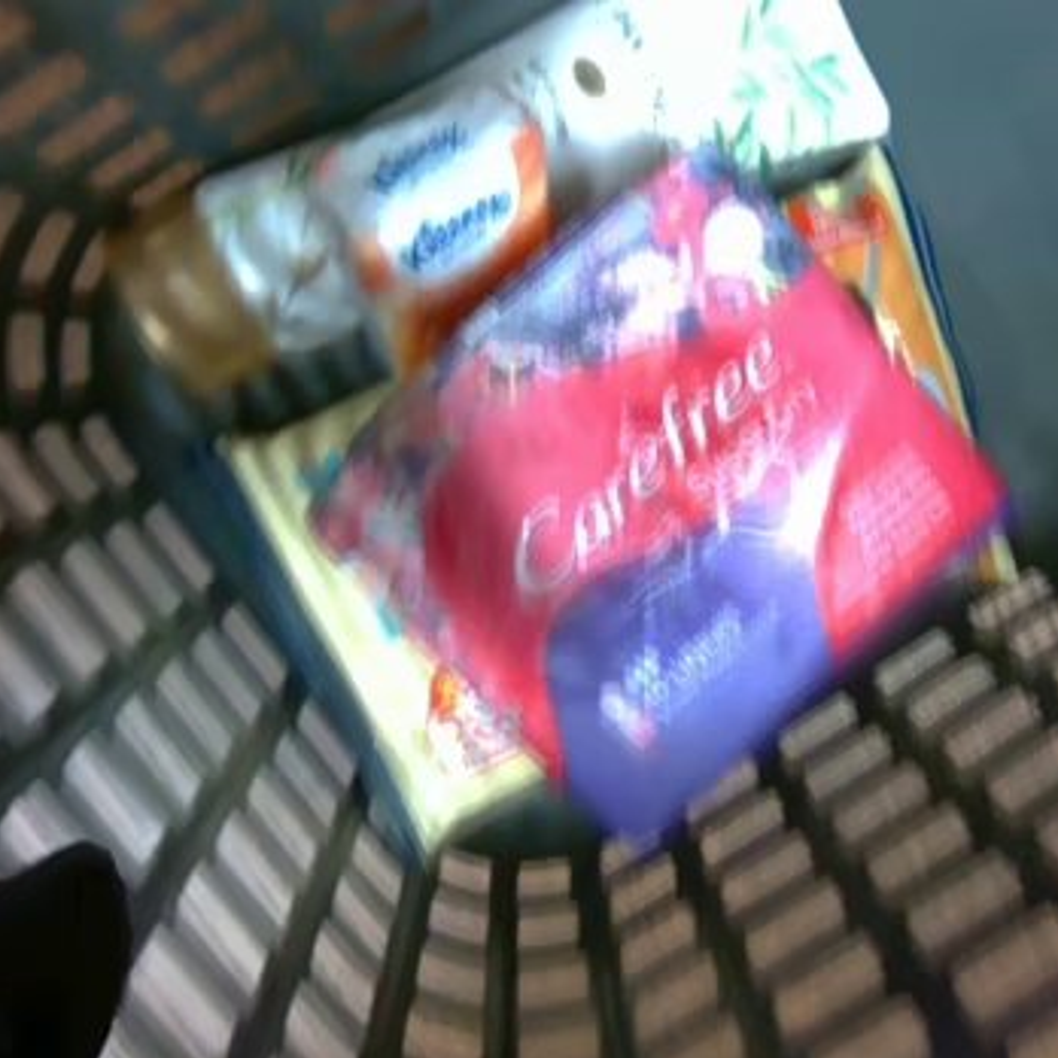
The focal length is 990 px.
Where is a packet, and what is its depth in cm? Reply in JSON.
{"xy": [643, 506], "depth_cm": 22.1}
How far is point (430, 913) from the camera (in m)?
0.281
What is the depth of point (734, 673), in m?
0.230
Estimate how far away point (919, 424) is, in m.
0.233
